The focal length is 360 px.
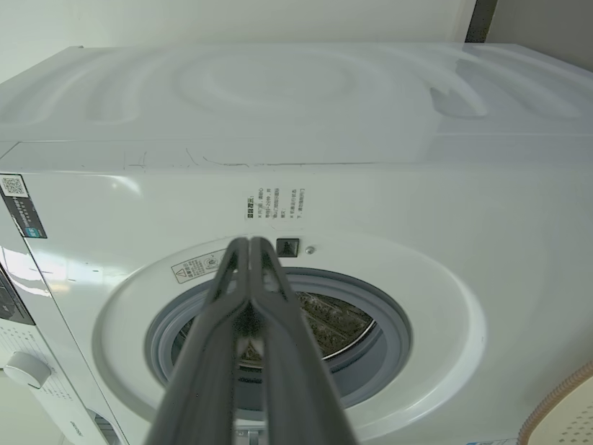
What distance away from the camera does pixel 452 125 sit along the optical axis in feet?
1.200

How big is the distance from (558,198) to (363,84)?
0.836ft

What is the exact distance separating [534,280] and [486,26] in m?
0.669

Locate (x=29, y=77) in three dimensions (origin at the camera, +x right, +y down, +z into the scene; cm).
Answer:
(-37.5, -20.6, 45.0)

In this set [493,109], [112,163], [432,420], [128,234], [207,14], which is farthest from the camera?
[207,14]

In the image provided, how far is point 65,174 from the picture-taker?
0.262 meters

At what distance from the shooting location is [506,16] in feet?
2.520

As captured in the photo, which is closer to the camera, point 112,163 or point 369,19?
point 112,163

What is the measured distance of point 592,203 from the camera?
341mm

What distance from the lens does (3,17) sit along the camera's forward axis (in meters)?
0.688

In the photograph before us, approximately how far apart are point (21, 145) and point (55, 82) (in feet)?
0.677

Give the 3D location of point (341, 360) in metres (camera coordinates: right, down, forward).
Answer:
(0.075, 0.235, 0.618)

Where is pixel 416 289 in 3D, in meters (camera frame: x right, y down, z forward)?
(0.133, 0.075, 0.417)

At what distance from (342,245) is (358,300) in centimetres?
8.5

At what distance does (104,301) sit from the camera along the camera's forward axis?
35.0 centimetres

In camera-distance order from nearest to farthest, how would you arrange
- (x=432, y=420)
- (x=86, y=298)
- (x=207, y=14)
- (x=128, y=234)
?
(x=128, y=234)
(x=86, y=298)
(x=432, y=420)
(x=207, y=14)

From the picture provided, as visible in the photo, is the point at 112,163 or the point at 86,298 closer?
the point at 112,163

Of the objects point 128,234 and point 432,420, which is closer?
point 128,234

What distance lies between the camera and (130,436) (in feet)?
1.800

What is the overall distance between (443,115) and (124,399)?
0.554m

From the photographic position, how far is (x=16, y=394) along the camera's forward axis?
121.1cm

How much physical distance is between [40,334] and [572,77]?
2.635ft

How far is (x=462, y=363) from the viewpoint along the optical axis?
0.500 metres
